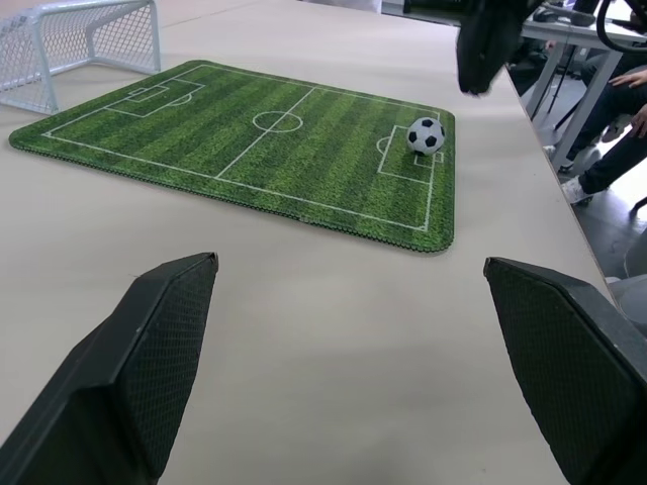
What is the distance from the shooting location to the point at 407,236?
17.2 centimetres

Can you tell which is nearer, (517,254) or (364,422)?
(364,422)

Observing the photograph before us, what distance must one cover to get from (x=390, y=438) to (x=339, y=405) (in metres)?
0.016

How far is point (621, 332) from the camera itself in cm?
6.4

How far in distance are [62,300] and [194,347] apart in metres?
0.073

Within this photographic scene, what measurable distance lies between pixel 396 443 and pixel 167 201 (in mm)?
137

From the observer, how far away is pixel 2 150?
0.652ft

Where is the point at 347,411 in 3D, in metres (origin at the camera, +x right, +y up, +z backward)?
(0.006, -0.046, -0.108)

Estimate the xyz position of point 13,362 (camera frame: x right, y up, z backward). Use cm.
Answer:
(-8.6, -3.3, -11.0)

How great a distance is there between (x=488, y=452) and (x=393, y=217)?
0.105m

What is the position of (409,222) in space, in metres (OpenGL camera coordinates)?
(0.039, 0.010, -0.181)

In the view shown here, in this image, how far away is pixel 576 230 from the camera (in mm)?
191

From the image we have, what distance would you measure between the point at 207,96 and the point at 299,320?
0.216 metres

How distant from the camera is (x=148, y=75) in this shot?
1.015ft

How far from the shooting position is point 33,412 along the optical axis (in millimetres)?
53

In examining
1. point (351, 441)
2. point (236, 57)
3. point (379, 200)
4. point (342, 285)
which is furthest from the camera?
point (236, 57)

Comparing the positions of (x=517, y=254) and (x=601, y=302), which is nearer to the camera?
(x=601, y=302)

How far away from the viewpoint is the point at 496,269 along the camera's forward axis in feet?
0.323

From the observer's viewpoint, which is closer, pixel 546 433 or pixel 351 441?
pixel 546 433

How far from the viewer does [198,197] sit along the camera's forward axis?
0.183 metres

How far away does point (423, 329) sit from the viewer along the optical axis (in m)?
0.133

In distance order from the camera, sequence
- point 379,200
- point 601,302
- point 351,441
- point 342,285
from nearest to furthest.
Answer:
1. point 601,302
2. point 351,441
3. point 342,285
4. point 379,200

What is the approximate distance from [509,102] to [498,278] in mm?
312
